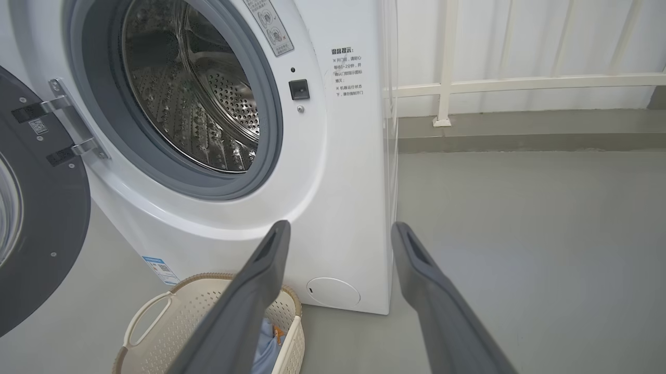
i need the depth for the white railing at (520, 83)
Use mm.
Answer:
About 934 millimeters
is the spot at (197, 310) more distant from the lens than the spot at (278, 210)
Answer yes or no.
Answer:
Yes
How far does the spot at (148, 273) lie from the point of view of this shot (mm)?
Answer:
About 718 millimeters
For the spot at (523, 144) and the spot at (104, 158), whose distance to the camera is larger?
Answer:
The spot at (523, 144)
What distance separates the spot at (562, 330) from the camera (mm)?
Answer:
About 437 millimeters
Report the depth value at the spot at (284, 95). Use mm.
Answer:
About 299 millimeters
